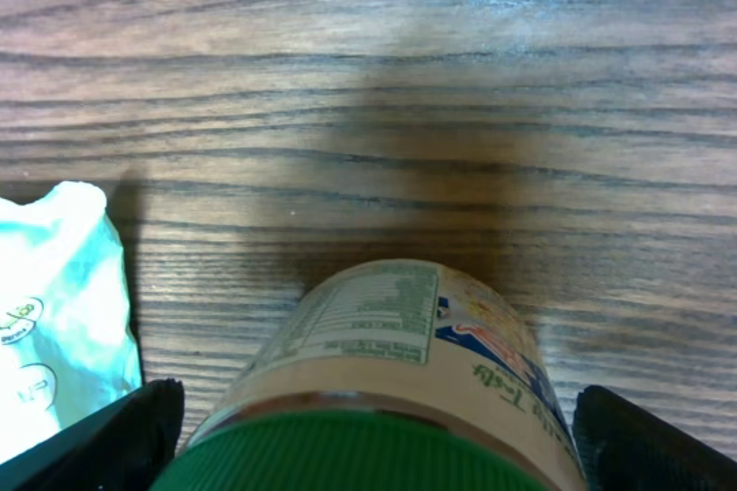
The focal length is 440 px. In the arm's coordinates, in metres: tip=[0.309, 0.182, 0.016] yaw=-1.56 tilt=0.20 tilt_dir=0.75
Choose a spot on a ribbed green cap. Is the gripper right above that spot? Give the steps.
Ribbed green cap: pixel (310, 450)
Going straight down, the gripper lands at: (390, 349)
Offset right in the picture ≈ -0.003 m
Offset up in the picture ≈ 0.020 m (measured parallel to the ground, though from here the point appears below the landing spot)
Picture right, in the arm's axes = (cos(yaw), sin(yaw)) = (cos(-1.56), sin(-1.56)) = (0.011, -1.000)
Picture up, in the arm's axes = (-sin(yaw), cos(yaw)) = (1.000, 0.011)
Move = offset right × picture right + offset up × picture up = -0.003 × (0.011, -1.000) + 0.020 × (1.000, 0.011) = (0.020, 0.003) m
Goal = tip + move = (0.309, 0.182) + (0.020, 0.003) = (0.329, 0.185) m
Length of the move = √(0.020² + 0.003²) = 0.02022 m
Lined up (within 0.02 m)? 0.02022 ≥ 0.02, so no
